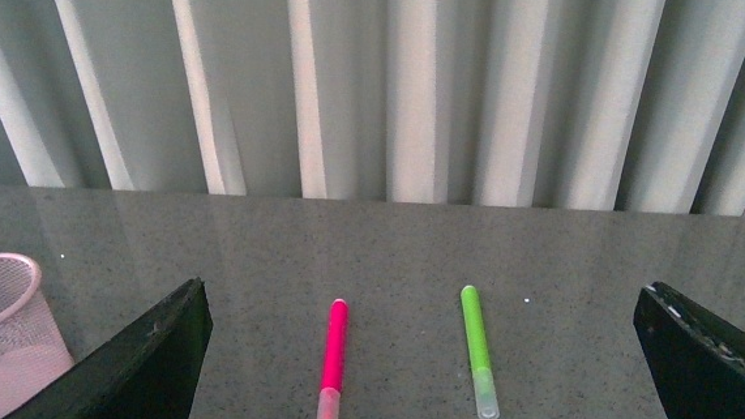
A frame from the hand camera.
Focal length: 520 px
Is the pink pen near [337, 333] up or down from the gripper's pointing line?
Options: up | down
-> down
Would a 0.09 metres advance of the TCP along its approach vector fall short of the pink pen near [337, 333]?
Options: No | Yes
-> Yes
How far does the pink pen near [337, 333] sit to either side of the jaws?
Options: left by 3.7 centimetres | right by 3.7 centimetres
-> left by 3.7 centimetres
